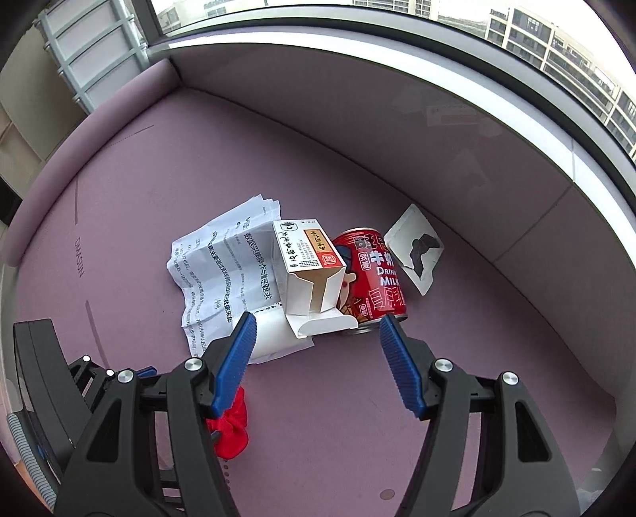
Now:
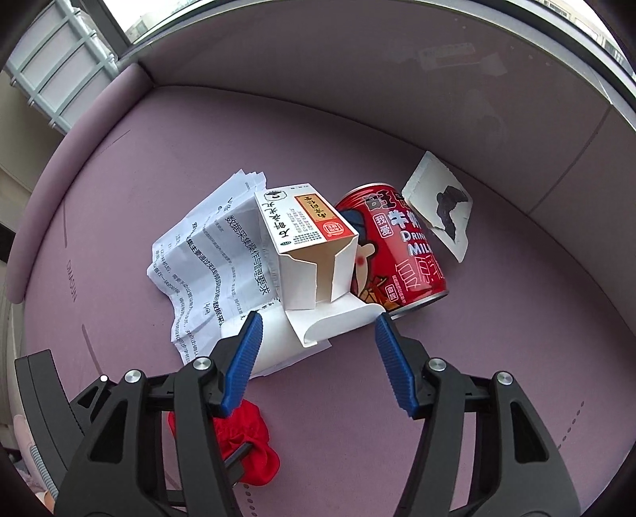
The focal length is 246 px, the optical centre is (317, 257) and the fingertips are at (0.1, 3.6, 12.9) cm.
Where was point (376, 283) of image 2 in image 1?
[353, 301]
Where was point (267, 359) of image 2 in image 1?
[263, 349]
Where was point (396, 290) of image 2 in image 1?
[367, 309]
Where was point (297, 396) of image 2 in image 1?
[280, 383]
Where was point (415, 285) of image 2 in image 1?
[381, 306]
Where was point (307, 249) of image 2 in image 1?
[308, 272]
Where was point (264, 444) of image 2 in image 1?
[242, 421]
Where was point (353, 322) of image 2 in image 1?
[335, 327]
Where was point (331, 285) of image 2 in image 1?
[322, 300]
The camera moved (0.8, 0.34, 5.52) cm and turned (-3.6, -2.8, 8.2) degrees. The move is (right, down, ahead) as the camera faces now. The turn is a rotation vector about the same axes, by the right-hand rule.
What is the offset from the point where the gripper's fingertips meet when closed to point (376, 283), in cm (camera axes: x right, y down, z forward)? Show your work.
Match in image 1: (353, 301)
Lens distortion: small
Corrected for the turn = (353, 301) rotated by (3.6, 2.8, -8.2) degrees = (370, 279)
Shift in x = 370 − 376 = -6 px, too small to triangulate
Depth ≈ 13.7 cm
Right of the camera = (x − centre x) × depth ÷ focal length = (376 − 317) × 13.7 ÷ 246 = 3.3 cm
Down from the camera = (y − centre y) × depth ÷ focal length = (283 − 257) × 13.7 ÷ 246 = 1.4 cm
From the fingertips = (right, down, depth) − fingertips = (3.3, 1.4, 13.7) − (0.1, 3.6, 12.9) = (3.2, -2.2, 0.8) cm
If I closed now, would that point be between the fingertips? no
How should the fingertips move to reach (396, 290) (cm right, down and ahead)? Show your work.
Match in image 1: (367, 309)
Lens distortion: too large to triangulate
Depth ≈ 13.0 cm
Right of the camera ≈ 4.4 cm
Down from the camera ≈ 1.9 cm
From the fingertips = (right, down, depth) − fingertips = (4.4, 1.9, 13.0) − (0.1, 3.6, 12.9) = (4.3, -1.7, 0.1) cm
If I closed now, would that point be between the fingertips? maybe
